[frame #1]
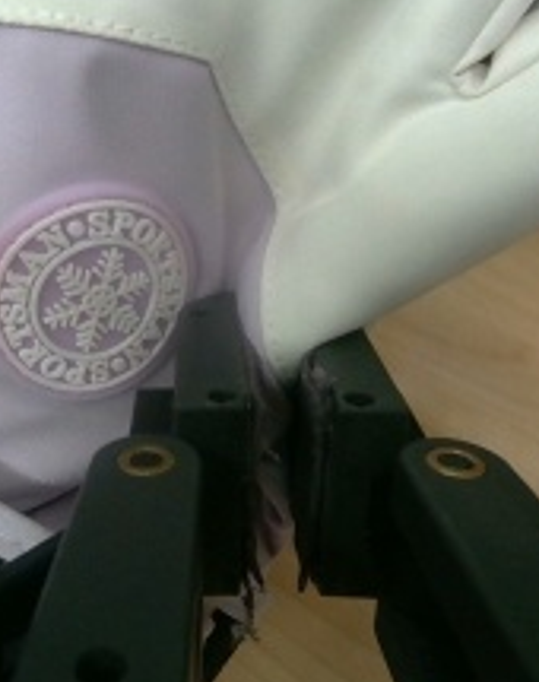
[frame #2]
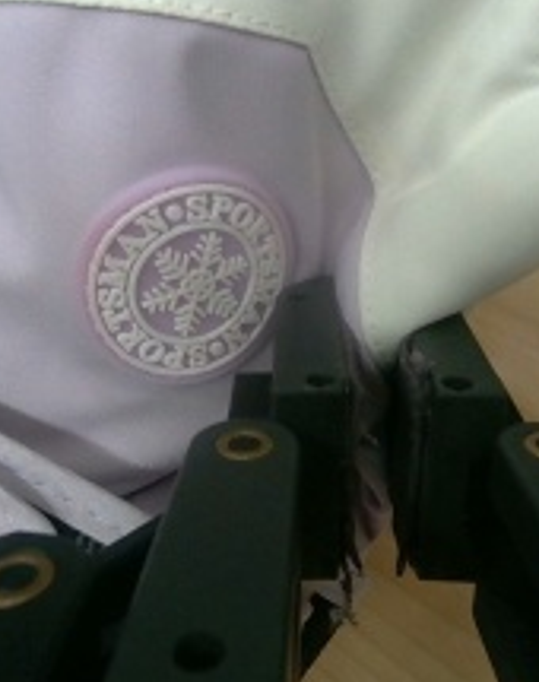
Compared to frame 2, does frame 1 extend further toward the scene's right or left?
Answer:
right
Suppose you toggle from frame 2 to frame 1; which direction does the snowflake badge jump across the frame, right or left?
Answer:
left
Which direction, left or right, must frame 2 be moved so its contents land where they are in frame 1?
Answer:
left
